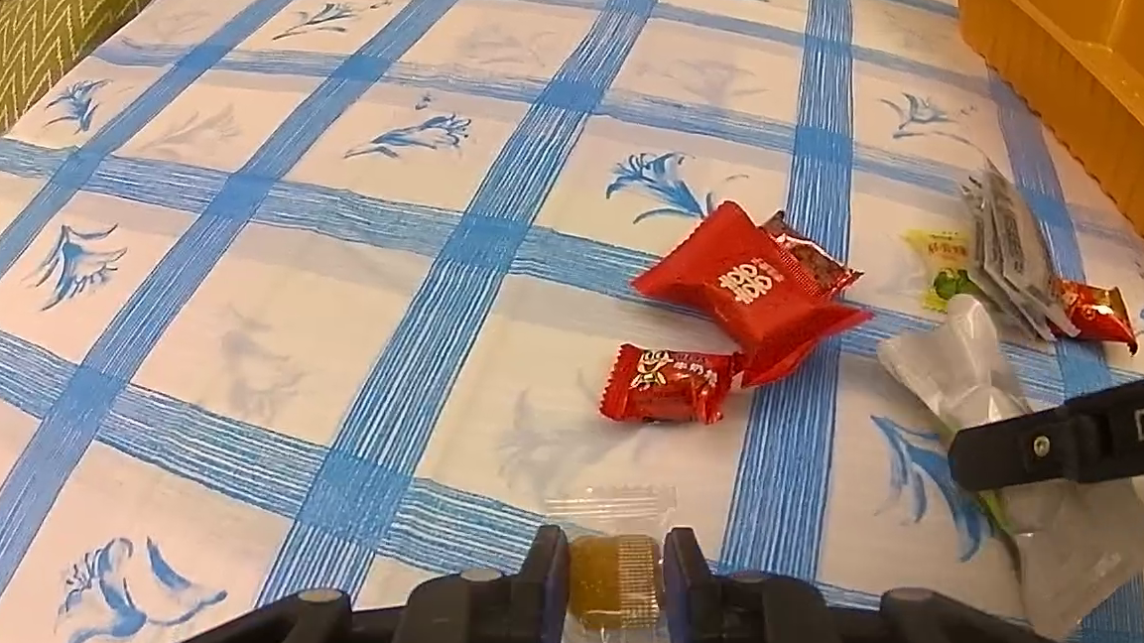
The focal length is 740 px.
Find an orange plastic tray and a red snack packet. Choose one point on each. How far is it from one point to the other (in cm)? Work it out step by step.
Orange plastic tray: pixel (1125, 51), depth ≈ 42.9 cm
Red snack packet: pixel (651, 382), depth ≈ 21.8 cm
Offset in the image plane ≈ 44.9 cm
Depth offset = 42.9 - 21.8 = 21.1 cm
Total distance = √(offset in the image plane² + depth offset²) = √(44.9² + 21.1²) = 49.6 cm
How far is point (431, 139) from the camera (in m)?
0.315
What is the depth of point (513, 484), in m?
0.211
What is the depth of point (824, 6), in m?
0.427
